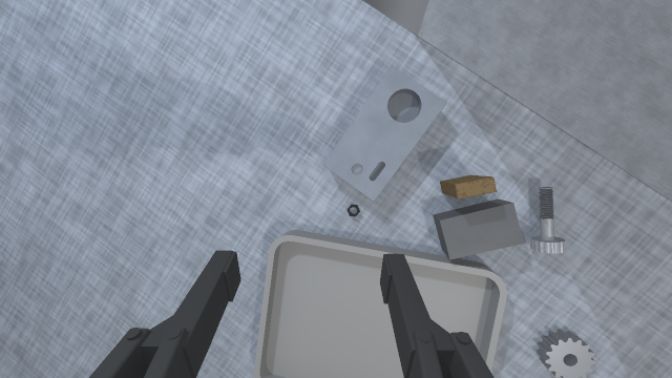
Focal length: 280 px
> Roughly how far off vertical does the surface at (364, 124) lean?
90°
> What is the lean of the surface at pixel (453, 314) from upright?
90°
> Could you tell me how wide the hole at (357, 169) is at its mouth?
12 mm
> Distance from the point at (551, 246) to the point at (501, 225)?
54 mm
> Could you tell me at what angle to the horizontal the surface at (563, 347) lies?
3°
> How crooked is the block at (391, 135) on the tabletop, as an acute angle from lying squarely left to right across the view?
55°
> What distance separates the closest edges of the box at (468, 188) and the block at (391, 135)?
46 mm
